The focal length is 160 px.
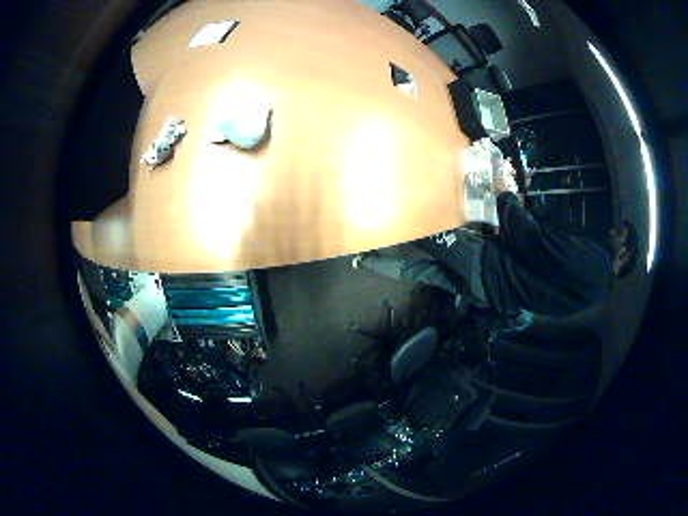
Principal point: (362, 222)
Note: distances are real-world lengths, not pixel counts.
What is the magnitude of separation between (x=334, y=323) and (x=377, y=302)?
1.500 feet

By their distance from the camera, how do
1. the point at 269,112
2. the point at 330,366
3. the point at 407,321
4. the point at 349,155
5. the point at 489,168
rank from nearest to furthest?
the point at 269,112 → the point at 349,155 → the point at 489,168 → the point at 330,366 → the point at 407,321

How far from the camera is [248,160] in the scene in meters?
0.283

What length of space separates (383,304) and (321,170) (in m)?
1.497

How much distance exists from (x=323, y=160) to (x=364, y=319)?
145.7 centimetres

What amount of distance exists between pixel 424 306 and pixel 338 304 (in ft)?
4.147

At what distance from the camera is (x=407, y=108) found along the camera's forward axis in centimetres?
56.7

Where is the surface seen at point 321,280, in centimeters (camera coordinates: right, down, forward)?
(-31.5, 45.4, 115.3)

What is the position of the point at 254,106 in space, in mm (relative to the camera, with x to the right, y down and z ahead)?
(-202, -212, 223)

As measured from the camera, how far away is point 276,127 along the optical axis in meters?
0.312

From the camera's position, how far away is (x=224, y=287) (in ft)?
0.910

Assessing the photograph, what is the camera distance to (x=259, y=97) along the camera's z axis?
0.921 feet

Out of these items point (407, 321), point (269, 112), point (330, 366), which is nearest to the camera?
point (269, 112)

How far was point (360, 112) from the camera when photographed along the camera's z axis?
43.9 cm

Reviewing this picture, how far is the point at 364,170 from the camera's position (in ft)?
1.464

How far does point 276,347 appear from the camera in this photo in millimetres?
925

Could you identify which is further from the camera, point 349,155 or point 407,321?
point 407,321

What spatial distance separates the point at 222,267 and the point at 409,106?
813 mm

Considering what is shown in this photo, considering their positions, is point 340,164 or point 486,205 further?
point 486,205

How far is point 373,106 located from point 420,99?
0.342m

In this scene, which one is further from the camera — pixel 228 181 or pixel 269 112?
pixel 269 112

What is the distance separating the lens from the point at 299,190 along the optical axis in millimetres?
348

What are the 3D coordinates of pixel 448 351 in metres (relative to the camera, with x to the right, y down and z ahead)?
(0.834, 1.291, 1.178)
